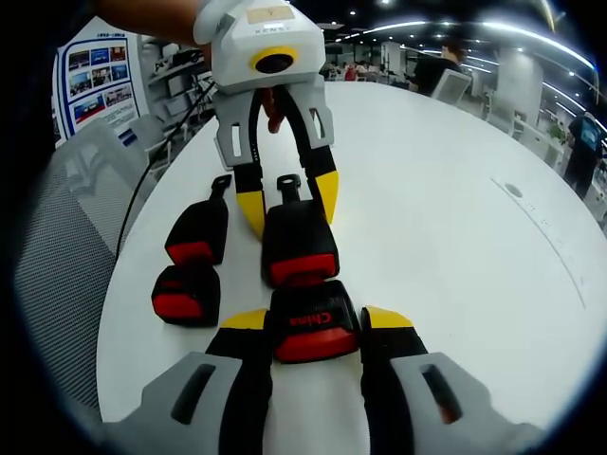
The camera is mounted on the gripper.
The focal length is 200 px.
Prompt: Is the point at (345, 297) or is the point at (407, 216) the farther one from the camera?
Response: the point at (407, 216)

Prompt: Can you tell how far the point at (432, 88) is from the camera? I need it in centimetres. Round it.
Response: 92 centimeters

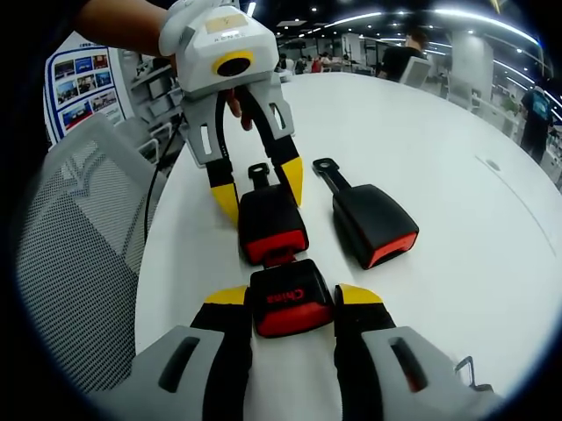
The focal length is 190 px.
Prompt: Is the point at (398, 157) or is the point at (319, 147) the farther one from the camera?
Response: the point at (319, 147)

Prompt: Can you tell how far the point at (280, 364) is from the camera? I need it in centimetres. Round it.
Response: 9 centimeters

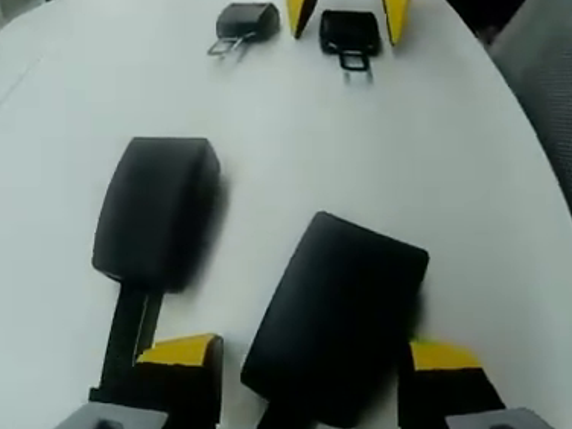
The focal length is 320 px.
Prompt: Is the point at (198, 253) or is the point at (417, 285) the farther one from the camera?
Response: the point at (198, 253)

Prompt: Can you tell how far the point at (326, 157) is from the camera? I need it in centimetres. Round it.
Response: 18 centimeters

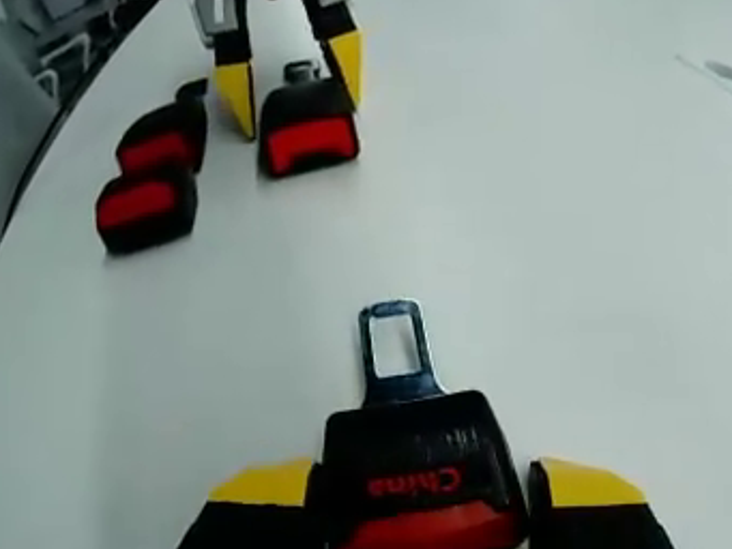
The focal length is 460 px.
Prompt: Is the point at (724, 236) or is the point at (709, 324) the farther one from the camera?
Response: the point at (724, 236)

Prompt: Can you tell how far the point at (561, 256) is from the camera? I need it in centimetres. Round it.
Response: 17 centimeters

